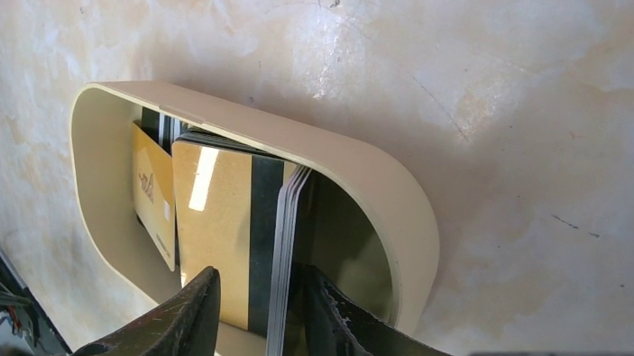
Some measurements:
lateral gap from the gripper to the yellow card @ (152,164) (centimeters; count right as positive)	-6
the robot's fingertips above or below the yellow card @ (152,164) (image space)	below
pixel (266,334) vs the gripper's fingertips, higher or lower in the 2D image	lower
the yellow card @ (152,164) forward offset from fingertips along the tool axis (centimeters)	7
